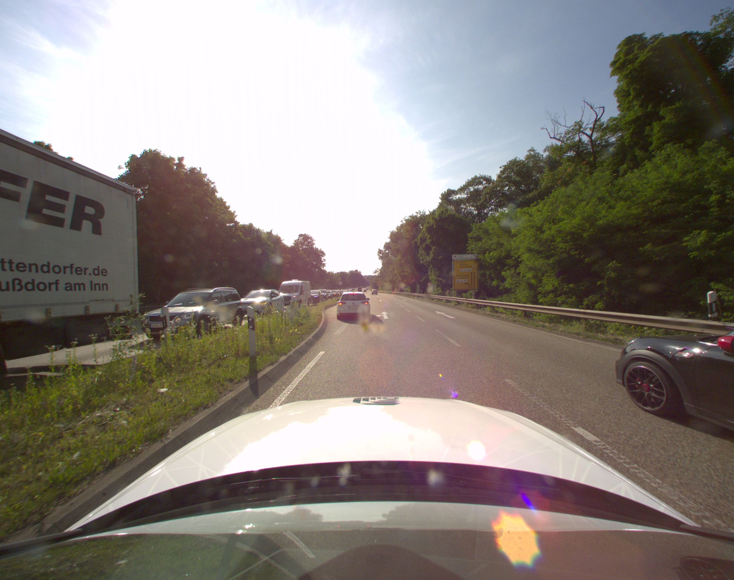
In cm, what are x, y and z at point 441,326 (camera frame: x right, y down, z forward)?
(305, 146, 1133)

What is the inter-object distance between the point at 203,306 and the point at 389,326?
22.7 ft

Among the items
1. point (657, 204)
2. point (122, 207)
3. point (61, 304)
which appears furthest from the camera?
point (657, 204)

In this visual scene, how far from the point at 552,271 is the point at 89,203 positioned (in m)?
17.9

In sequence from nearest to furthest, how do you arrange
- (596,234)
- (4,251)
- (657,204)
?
(4,251)
(596,234)
(657,204)

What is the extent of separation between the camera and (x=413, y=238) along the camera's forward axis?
59.0 m

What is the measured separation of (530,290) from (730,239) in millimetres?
8232

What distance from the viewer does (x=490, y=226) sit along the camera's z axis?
3098 cm

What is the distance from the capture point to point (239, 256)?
145ft

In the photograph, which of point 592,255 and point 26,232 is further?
point 592,255

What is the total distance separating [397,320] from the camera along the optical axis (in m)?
14.0

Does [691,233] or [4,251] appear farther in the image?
[691,233]

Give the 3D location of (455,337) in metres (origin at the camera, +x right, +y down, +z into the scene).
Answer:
(2.81, 1.46, 8.80)

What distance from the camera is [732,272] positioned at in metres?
10.3

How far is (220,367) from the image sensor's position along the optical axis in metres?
4.94

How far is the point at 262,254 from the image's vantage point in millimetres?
46542

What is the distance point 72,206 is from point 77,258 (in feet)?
3.17

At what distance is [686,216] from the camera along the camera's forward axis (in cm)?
1212

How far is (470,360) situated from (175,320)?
8.61 m

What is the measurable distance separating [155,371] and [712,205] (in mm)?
19680

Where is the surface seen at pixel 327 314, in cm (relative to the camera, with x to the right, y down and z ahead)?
(-255, 156, 1839)

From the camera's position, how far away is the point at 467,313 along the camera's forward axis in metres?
17.3

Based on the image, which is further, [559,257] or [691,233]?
[559,257]
